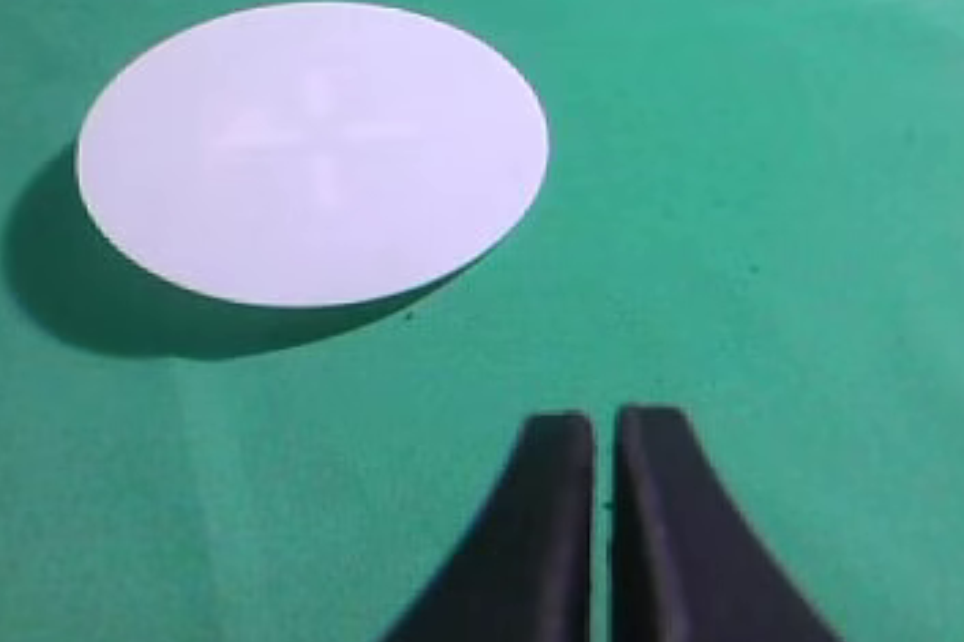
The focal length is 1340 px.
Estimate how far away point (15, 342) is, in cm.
30.7
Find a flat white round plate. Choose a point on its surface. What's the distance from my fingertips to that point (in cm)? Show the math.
Where the fingertips would meet: pixel (610, 512), depth ≈ 12.0 cm
Flat white round plate: pixel (312, 148), depth ≈ 34.5 cm
Forward = object depth − fingertip depth = 34.5 − 12.0 = 22.5 cm
Right of the fingertips ≈ -7.2 cm
Down from the fingertips ≈ -3.4 cm
Total distance = √(forward² + right² + down²) = √(22.5² + (-7.2)² + (-3.4)²) = 23.9 cm
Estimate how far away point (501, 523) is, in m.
0.10
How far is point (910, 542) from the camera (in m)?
0.25
